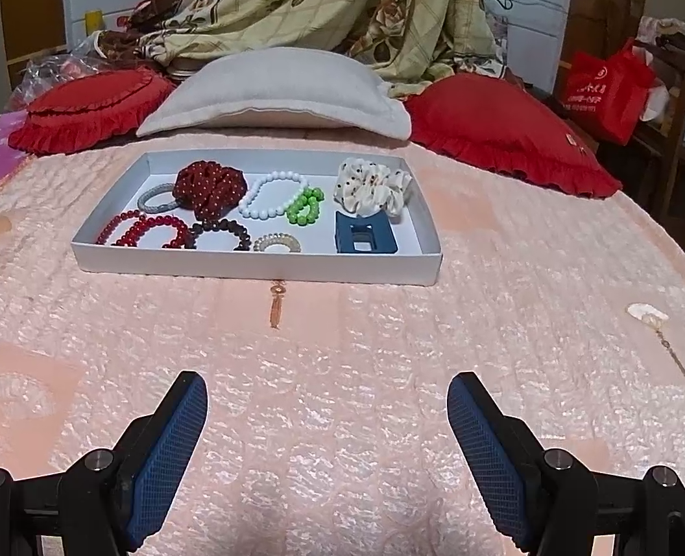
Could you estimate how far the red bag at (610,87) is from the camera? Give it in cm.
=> 91.5 cm
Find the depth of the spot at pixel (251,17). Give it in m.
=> 0.921 m
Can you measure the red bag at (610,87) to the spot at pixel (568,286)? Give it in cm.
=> 99.4 cm
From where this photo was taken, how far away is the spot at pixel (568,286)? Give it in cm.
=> 36.5 cm
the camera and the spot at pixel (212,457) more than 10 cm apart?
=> yes
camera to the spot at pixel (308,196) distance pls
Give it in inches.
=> 17.0 in
